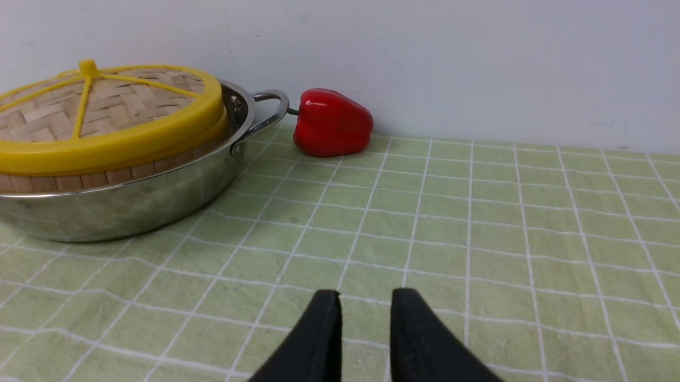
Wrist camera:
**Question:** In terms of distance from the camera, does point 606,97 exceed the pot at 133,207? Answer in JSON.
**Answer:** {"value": true}

